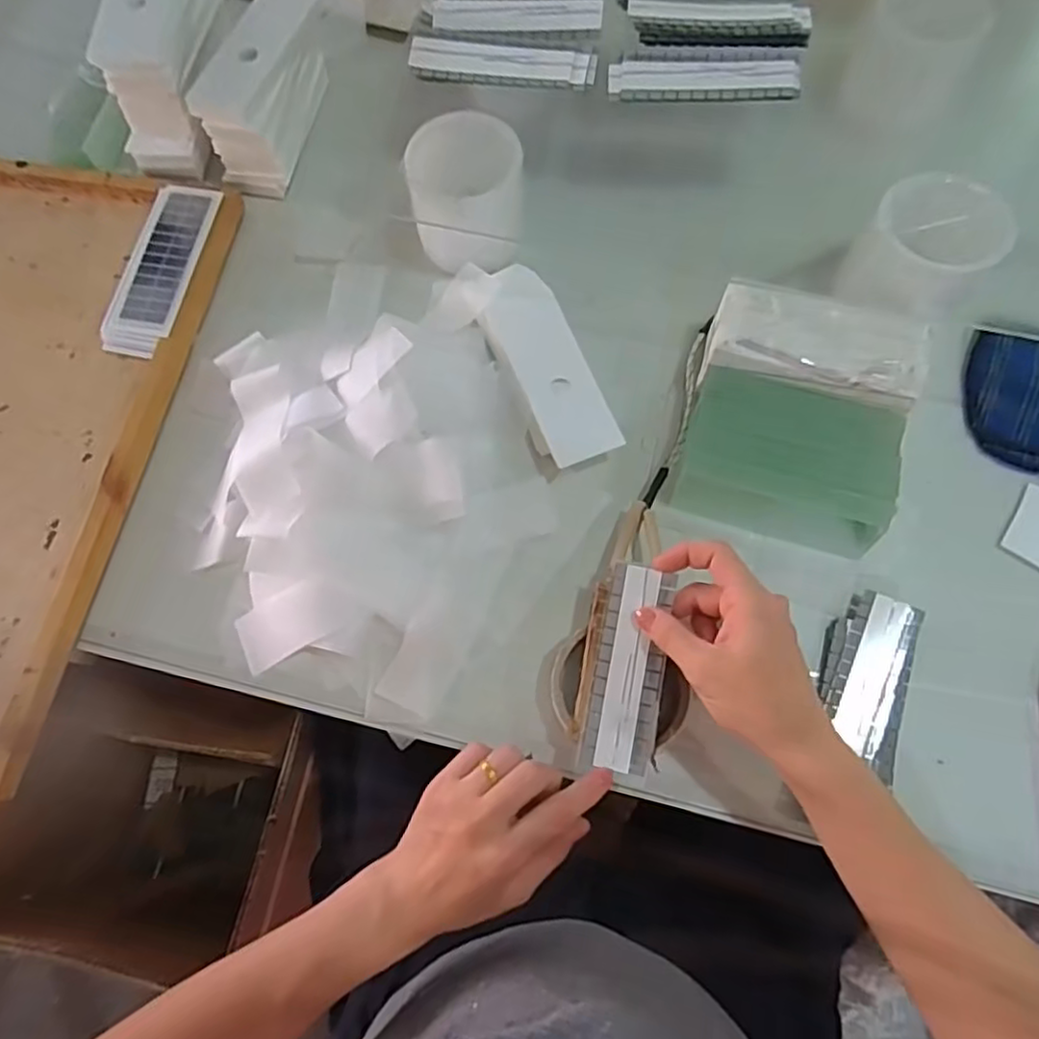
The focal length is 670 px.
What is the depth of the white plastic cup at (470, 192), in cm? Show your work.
Opposite edges: (456, 110), (456, 272)
Physical size: about 12.9 cm
Size in the image = 272 - 110 = 162 px
Depth = focal length * physical size / size in the image = 670 * 12.9 / 162 = 53.4 cm
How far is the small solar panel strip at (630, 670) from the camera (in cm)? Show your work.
Opposite edges: (638, 564), (612, 771)
Physical size: about 13.1 cm
Size in the image = sqrt((638 - 612)^2 + (771 - 564)^2) = 209 px
Depth = focal length * physical size / size in the image = 670 * 13.1 / 209 = 42.0 cm
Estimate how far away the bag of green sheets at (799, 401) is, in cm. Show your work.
Opposite edges: (832, 299), (774, 537)
Physical size: about 17.6 cm
Size in the image = sqrt((832 - 774)^2 + (537 - 299)^2) = 245 px
Depth = focal length * physical size / size in the image = 670 * 17.6 / 245 = 48.1 cm
